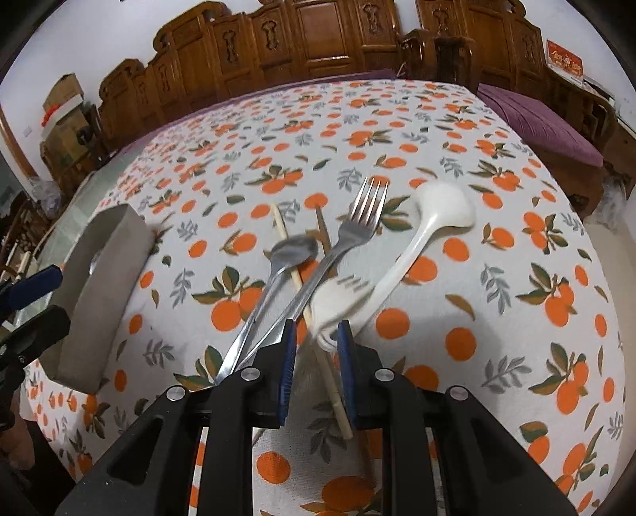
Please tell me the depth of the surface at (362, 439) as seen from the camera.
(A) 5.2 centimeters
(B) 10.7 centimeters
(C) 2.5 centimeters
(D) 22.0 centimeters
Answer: (B)
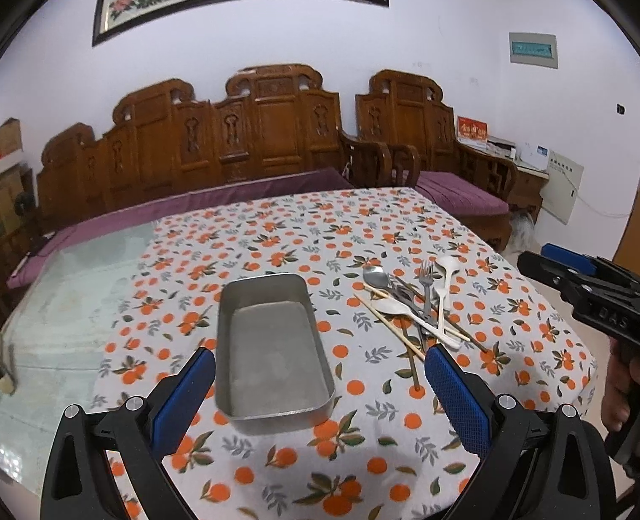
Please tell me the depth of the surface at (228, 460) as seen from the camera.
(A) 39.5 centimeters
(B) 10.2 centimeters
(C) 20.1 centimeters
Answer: (C)
